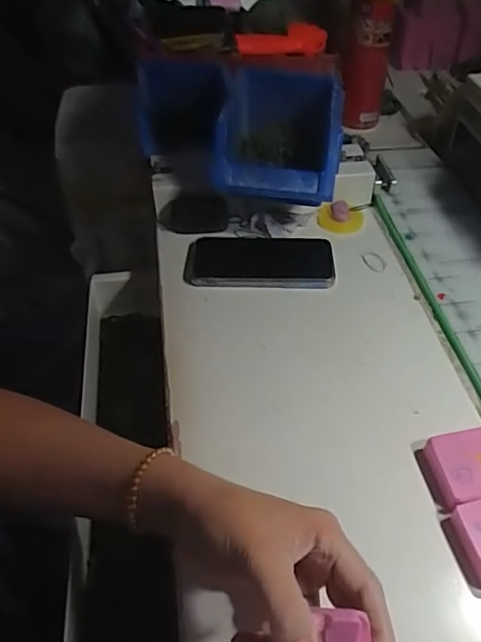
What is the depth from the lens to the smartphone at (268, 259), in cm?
56.6
